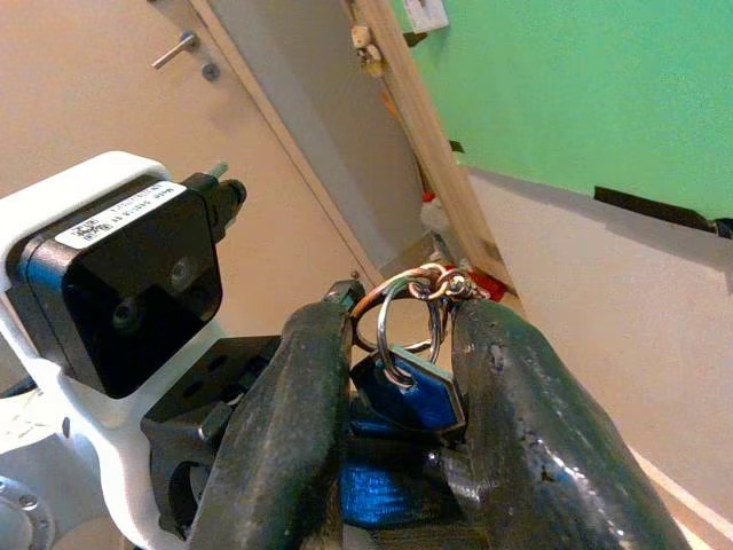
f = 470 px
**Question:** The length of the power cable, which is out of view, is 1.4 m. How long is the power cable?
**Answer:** The power cable is 1.4 m long.

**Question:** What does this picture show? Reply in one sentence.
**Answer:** A gripper with dark fingers holds some metal rings with a blue tag in a room with a door and a partly green wall.

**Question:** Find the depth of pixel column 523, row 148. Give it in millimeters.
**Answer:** 495 mm.

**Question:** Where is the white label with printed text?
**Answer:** On the black camera-like device

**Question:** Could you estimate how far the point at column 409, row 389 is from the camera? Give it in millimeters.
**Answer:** 87 mm.

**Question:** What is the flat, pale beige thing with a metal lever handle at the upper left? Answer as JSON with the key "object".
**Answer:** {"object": "door"}

